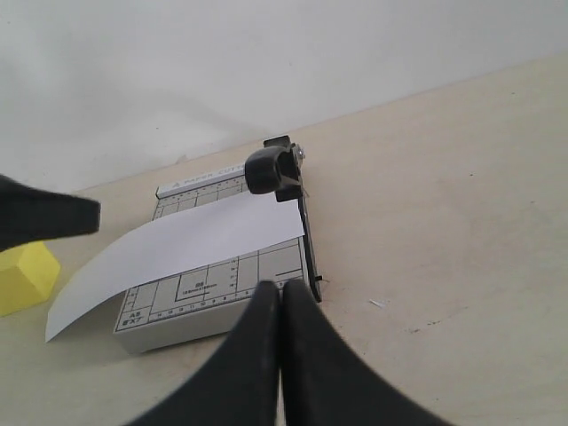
The camera is separated from the point at (x=237, y=266) by 0.403 m.
The camera is separated from the point at (x=35, y=267) by 0.513 m.
The camera is separated from the point at (x=363, y=343) by 0.343 m.
The camera is separated from the point at (x=262, y=82) by 0.630 m.
The camera is separated from the point at (x=111, y=173) by 0.722 m.
